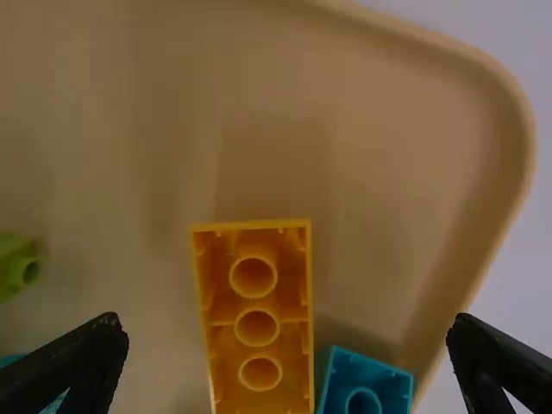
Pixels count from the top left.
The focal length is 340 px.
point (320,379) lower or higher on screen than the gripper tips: lower
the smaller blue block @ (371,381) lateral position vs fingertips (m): right by 0.030
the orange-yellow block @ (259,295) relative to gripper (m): left by 0.007, then up by 0.010, then forward by 0.004
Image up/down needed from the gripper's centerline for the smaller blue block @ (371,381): down
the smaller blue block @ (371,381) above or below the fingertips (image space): below
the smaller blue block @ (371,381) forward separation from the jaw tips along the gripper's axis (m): 0.009
